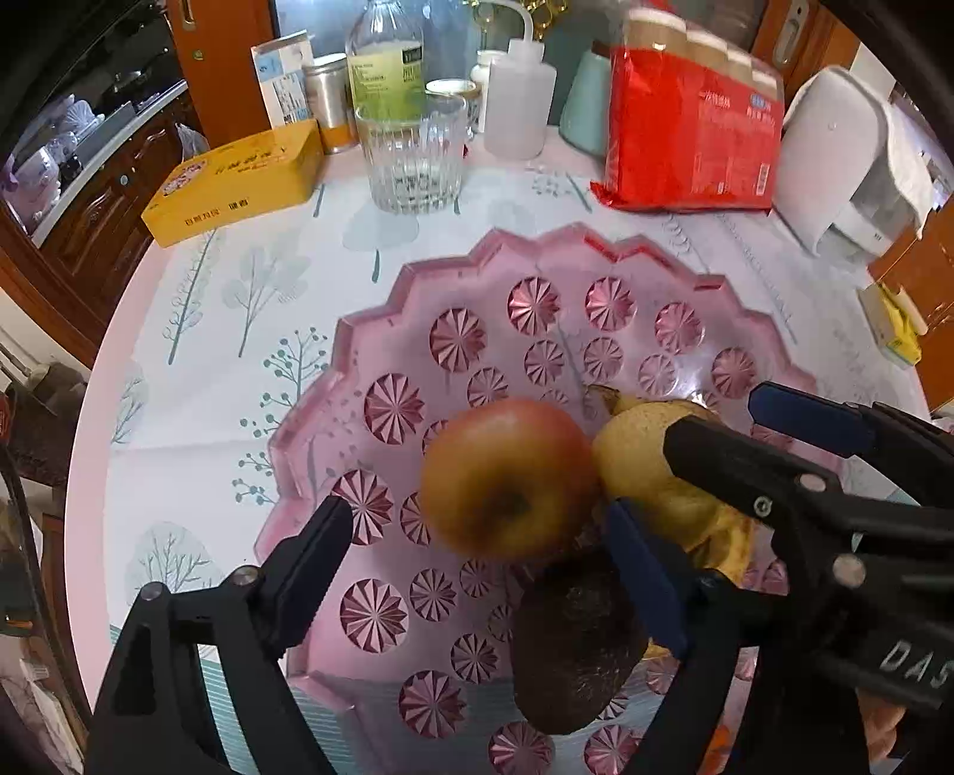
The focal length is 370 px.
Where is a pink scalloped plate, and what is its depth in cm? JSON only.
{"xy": [381, 333], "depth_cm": 14.5}
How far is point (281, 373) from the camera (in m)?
0.202
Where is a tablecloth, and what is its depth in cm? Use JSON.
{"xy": [238, 297], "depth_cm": 22.4}
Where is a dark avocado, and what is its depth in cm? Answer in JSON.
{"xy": [575, 643], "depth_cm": 10.4}
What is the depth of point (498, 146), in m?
0.300
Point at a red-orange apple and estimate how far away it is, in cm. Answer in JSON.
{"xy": [507, 477], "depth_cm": 11.9}
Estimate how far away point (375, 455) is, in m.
0.144
